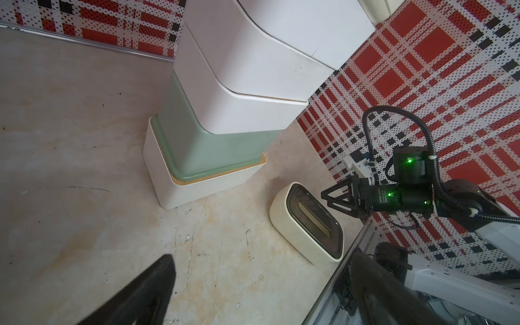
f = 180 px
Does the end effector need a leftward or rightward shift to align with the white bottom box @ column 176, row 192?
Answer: Left
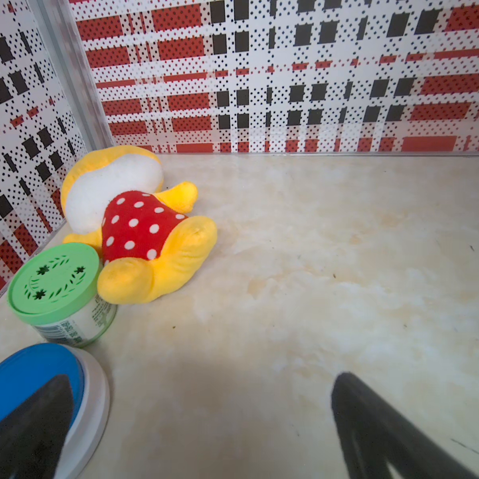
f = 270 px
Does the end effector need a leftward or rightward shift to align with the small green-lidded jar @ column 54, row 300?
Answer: Left
